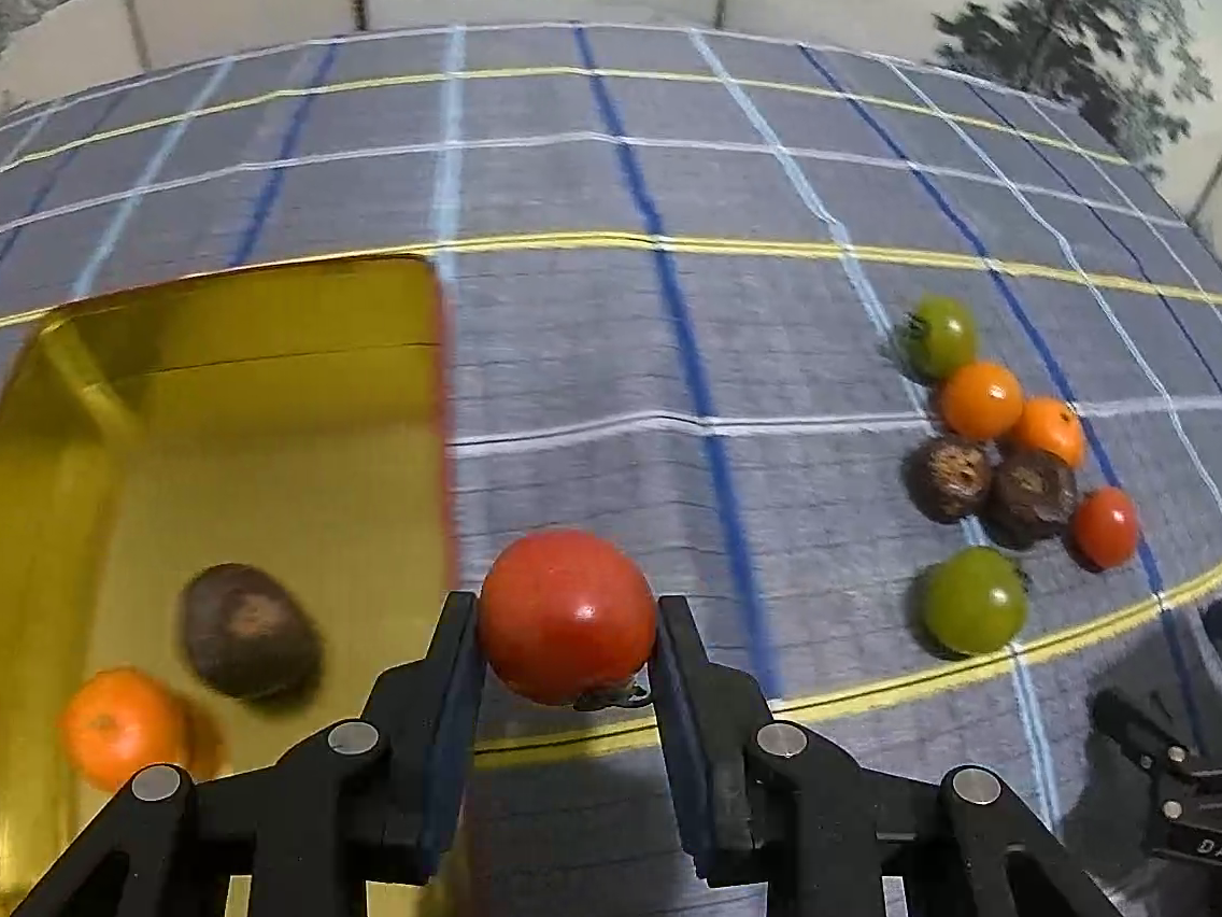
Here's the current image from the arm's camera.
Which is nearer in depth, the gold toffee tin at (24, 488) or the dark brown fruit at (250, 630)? dark brown fruit
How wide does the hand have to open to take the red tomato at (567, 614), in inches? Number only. 1.2
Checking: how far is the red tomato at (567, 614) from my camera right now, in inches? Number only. 4.0
